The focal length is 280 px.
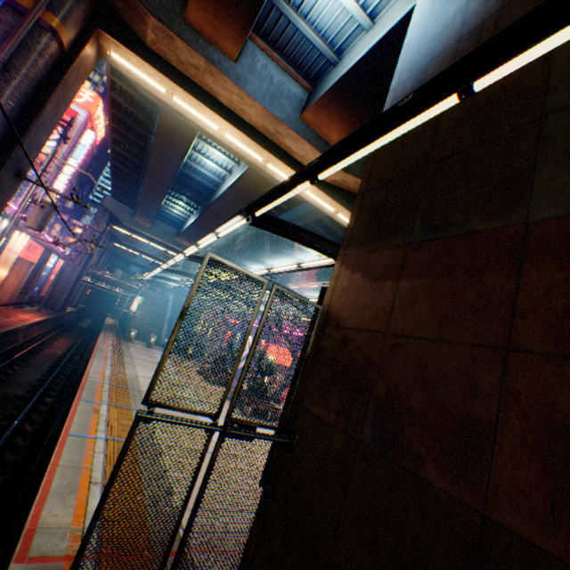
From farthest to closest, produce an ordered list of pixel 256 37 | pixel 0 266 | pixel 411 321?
pixel 0 266 > pixel 256 37 > pixel 411 321

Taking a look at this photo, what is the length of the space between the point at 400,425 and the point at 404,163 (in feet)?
15.0

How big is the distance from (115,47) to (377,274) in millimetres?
13309

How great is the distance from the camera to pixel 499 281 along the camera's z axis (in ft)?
10.6

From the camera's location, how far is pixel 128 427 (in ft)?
30.4

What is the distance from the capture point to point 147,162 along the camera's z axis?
22703mm

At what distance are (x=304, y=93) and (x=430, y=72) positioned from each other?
8614mm

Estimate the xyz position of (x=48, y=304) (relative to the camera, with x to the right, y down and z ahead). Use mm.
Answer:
(-27846, 2255, 33562)

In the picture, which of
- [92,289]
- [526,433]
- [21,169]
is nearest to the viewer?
[526,433]

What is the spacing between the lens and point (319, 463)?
4.25 metres

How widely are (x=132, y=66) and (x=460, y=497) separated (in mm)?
15826

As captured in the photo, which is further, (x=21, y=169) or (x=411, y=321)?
(x=21, y=169)

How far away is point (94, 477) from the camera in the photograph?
20.3ft

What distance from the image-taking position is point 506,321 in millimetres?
3014

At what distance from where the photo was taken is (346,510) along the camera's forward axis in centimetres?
361

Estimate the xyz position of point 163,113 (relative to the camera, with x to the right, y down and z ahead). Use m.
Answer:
(-6.71, -9.46, 15.73)

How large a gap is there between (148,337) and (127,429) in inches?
1107

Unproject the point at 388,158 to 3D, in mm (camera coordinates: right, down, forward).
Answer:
(2156, -2637, 5922)

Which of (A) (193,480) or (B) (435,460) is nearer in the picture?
(B) (435,460)

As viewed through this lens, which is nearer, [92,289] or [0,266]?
[0,266]

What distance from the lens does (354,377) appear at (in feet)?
14.3

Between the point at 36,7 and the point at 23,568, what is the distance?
1347 cm

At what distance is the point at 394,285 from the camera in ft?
14.5
